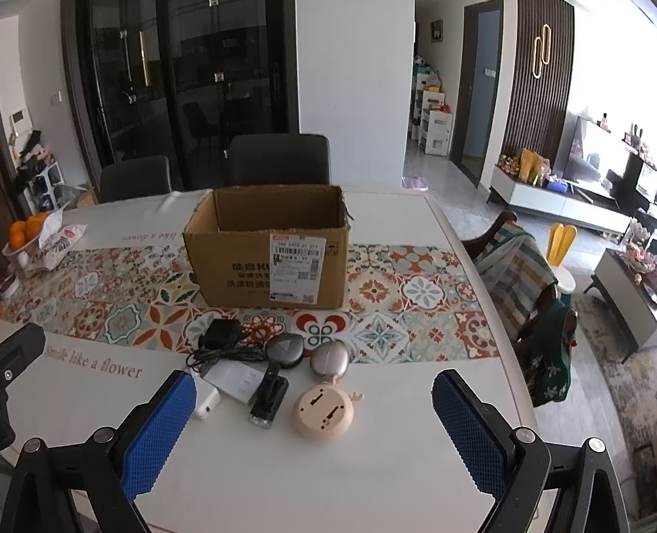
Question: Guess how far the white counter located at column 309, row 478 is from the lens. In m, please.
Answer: 0.274

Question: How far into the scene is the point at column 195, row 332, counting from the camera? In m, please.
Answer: 0.434

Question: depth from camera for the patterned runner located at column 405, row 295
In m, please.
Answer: 0.508

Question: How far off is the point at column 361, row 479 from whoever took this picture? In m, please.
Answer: 0.273

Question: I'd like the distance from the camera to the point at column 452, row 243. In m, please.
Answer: 0.638

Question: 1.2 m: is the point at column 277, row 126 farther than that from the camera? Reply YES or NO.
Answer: YES

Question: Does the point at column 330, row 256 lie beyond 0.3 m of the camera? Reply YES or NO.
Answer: YES

